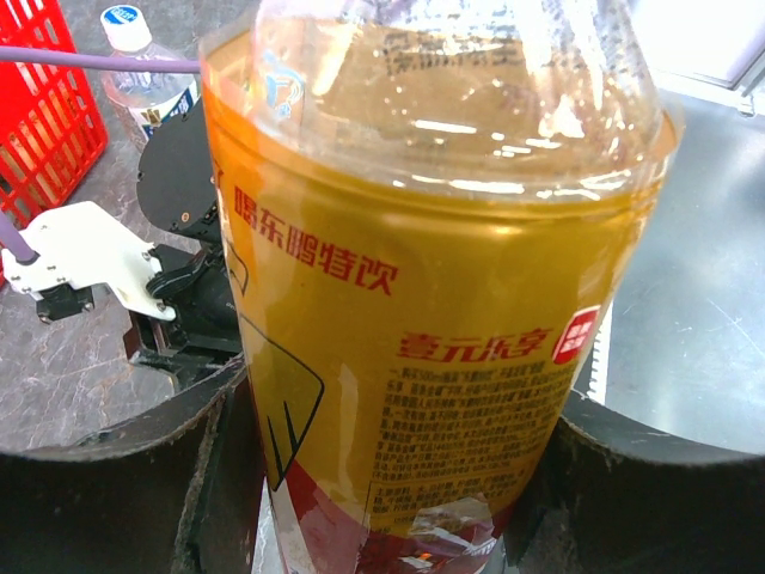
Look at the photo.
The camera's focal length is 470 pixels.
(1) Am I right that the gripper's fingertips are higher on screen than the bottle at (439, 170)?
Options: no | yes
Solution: no
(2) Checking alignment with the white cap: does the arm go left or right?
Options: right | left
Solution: left
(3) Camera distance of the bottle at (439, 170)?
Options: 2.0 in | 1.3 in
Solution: 2.0 in
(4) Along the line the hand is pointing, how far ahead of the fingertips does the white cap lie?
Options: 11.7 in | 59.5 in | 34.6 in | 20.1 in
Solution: 11.7 in
